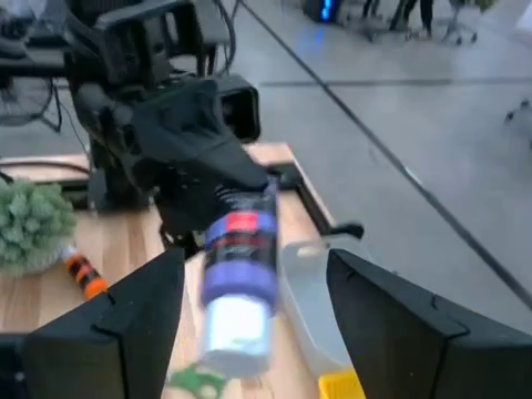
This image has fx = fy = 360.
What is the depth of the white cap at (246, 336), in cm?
13.6
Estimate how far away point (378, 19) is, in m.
4.641
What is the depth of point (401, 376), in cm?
7.0
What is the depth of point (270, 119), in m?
2.683
